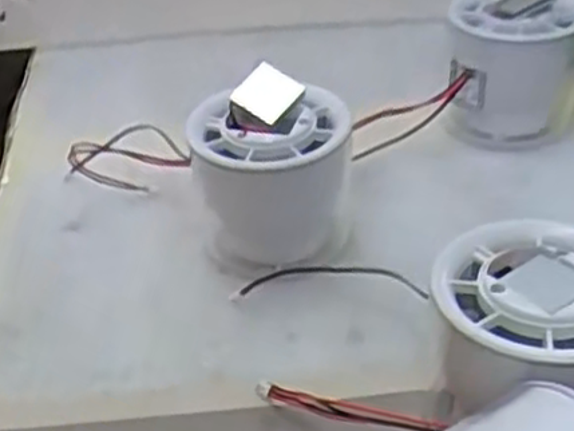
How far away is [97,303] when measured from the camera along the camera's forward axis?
333 mm

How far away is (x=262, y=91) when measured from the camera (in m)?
0.322

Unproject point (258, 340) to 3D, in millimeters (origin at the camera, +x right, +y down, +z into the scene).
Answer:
(-10, 43, 306)

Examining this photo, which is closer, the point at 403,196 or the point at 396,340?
the point at 396,340

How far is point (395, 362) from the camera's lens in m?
0.293

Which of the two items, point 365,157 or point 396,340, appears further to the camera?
point 365,157

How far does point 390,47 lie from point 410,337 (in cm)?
28.5

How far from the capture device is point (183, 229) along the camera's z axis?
361 mm

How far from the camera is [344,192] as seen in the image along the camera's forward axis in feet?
1.229

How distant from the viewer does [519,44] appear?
0.367 m

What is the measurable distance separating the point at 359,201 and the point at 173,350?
4.37 inches

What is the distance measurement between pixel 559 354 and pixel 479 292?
28 millimetres

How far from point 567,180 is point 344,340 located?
0.143m

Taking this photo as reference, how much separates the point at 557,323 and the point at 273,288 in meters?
0.120

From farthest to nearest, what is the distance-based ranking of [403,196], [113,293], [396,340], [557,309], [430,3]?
[430,3] > [403,196] > [113,293] > [396,340] > [557,309]

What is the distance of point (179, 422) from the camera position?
0.274 m

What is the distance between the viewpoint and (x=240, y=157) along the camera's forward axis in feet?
1.012

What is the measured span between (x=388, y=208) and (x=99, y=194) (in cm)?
12.1

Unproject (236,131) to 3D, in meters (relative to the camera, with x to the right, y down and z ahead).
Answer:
(-0.018, -0.029, 0.314)

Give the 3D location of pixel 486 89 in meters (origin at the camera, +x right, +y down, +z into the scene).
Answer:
(0.082, -0.052, 0.379)

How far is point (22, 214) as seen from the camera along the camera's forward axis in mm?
379

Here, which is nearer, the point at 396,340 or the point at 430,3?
the point at 396,340

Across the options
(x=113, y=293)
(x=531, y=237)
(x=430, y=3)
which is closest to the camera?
(x=531, y=237)
